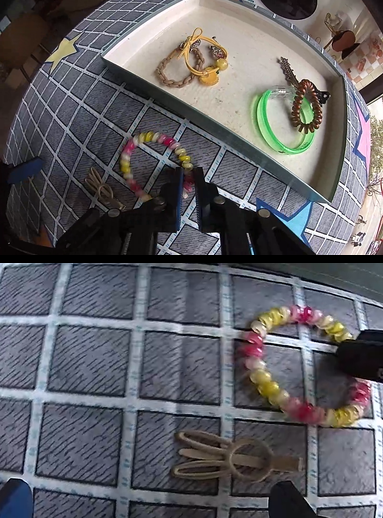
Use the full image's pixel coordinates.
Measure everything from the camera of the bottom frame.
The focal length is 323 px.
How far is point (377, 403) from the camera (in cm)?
14.5
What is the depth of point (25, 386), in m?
0.147
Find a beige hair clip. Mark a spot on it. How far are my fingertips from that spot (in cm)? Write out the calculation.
Where the fingertips would meet: at (147, 478), depth: about 13.1 cm
Beige hair clip: at (229, 460), depth: about 13.7 cm
Ahead = object depth - fingertip depth = 13.7 - 13.1 = 0.6 cm
Right of the fingertips: about 3.6 cm
Down from the fingertips: about -0.5 cm
Total distance = sqrt(ahead^2 + right^2 + down^2) = sqrt(0.6^2 + 3.6^2 + (-0.5)^2) = 3.7 cm
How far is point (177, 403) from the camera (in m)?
0.145
